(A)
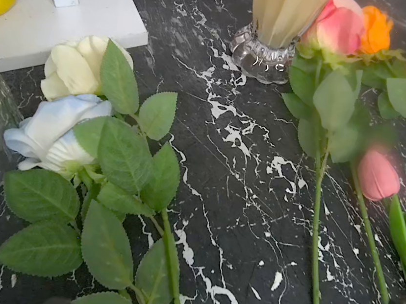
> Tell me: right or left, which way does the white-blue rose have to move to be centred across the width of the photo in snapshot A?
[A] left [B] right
B
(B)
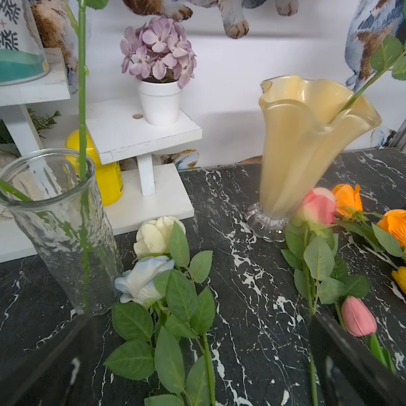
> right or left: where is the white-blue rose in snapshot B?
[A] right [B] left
B
